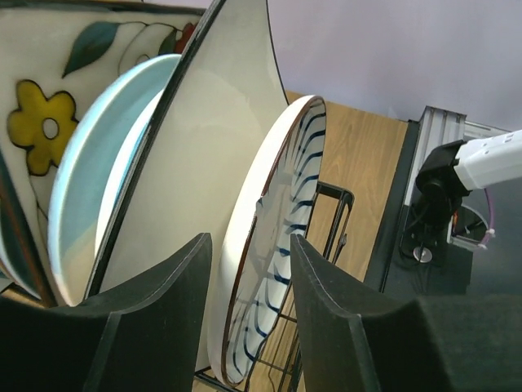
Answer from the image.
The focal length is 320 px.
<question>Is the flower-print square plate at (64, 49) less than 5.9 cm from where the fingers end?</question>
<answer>No.</answer>
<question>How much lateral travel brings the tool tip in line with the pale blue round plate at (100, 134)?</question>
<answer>Approximately 8 cm to the left.</answer>
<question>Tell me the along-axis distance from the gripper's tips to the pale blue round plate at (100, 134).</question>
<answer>About 5 cm, forward only.</answer>
